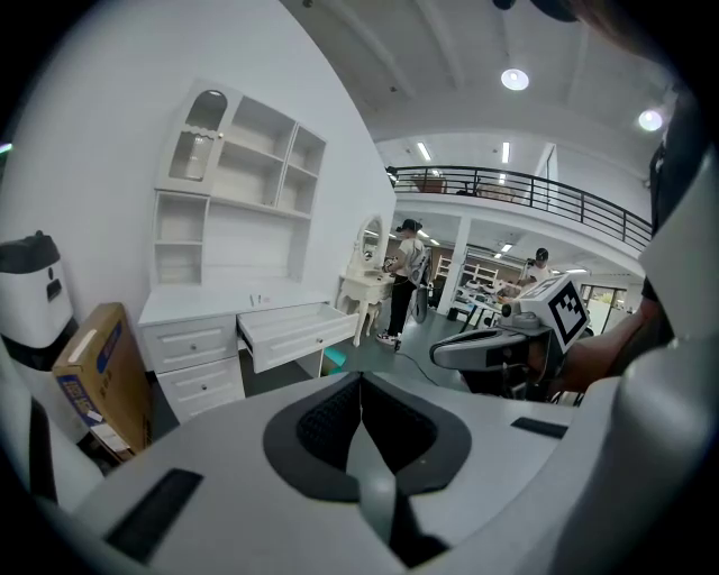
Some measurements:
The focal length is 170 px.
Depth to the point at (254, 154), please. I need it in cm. 78.0 cm
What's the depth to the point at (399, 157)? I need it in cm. 431.3 cm
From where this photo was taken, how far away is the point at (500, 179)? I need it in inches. 116.0 in
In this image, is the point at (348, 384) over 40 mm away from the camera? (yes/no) Yes
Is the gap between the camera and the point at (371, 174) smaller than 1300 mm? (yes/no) No
